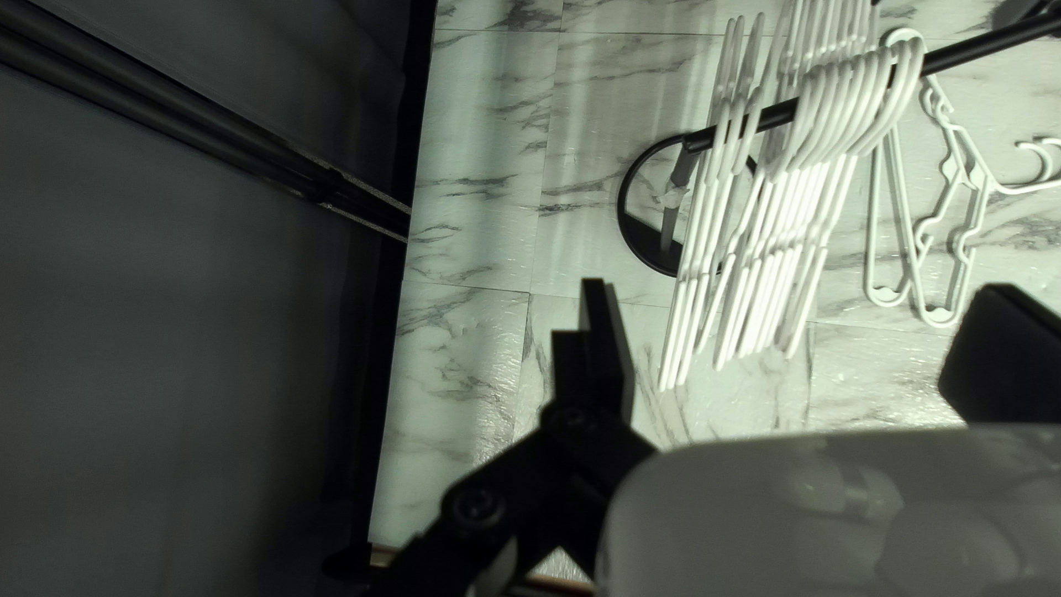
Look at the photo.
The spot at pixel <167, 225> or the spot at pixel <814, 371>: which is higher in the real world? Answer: It's the spot at pixel <167, 225>.
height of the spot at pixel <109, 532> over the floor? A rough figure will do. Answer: It's 25cm up.
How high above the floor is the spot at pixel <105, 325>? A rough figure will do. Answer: Its height is 28cm.
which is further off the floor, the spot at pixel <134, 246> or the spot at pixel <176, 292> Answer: It's the spot at pixel <134, 246>.
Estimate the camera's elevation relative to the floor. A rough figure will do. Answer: The camera is at 68cm.
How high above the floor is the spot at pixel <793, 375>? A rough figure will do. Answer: Its height is 0cm.
